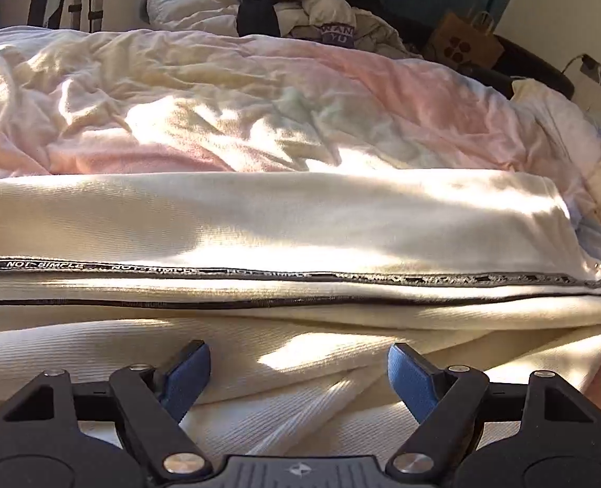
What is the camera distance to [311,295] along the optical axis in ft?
0.53

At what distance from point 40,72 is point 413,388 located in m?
0.46

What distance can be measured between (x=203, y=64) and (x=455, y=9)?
1.73 meters

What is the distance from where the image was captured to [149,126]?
33.3cm

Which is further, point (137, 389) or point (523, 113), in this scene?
point (523, 113)

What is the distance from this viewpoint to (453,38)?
1447mm

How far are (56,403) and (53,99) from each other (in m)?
0.36

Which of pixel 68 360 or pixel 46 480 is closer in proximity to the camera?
pixel 46 480

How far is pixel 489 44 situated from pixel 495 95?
3.476 feet

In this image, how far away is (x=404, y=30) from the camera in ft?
5.01

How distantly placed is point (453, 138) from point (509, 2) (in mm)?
1827

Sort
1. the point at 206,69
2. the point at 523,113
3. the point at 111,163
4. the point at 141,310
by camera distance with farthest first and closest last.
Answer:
the point at 523,113 → the point at 206,69 → the point at 111,163 → the point at 141,310

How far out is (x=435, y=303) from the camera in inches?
6.98

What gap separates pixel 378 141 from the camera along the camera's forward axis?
43.0cm

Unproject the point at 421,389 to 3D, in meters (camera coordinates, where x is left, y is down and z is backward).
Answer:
(-0.036, 0.043, -0.107)

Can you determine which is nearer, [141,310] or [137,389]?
[137,389]

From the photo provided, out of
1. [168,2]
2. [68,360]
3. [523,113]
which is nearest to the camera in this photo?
[68,360]

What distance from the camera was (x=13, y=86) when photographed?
0.990ft

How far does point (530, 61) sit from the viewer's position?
1.39 m

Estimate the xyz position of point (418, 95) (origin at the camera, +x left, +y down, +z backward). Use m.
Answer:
(-0.177, -0.225, -0.540)

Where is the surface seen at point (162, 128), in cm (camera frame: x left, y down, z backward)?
(12.7, -10.7, -33.4)

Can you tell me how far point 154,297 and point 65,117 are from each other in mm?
269

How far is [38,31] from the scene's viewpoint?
408 mm
